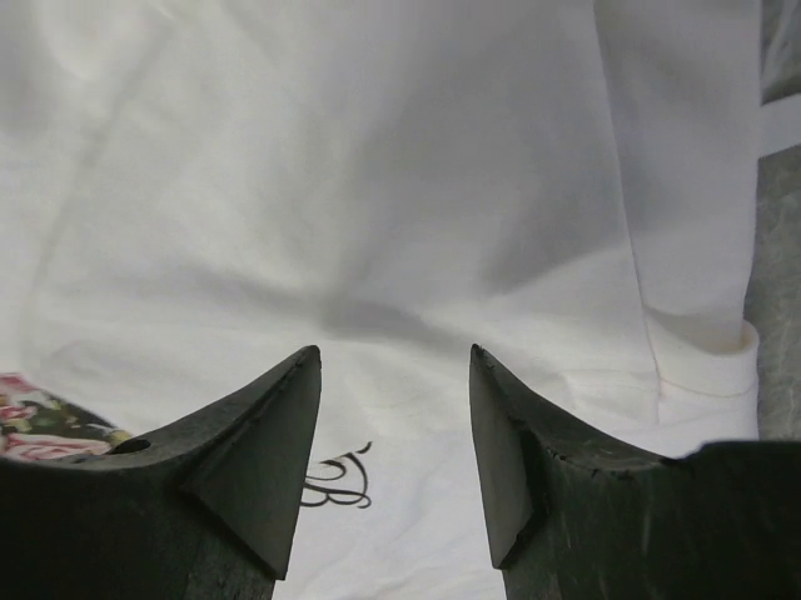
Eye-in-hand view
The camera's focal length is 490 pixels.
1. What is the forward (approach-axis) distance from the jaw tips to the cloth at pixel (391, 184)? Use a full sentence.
To be level with the cloth at pixel (391, 184), the gripper must still advance 3.2 cm.
